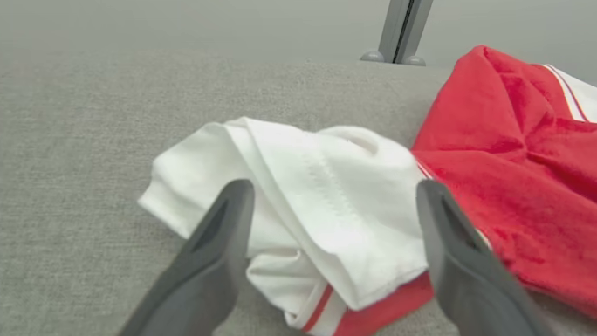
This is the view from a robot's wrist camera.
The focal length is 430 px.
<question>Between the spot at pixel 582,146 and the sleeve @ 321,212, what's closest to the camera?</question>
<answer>sleeve @ 321,212</answer>
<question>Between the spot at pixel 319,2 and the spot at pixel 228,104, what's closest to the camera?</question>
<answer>spot at pixel 228,104</answer>
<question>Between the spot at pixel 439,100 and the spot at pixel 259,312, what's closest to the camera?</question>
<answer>spot at pixel 259,312</answer>
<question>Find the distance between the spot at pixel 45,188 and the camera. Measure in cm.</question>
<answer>20.0</answer>
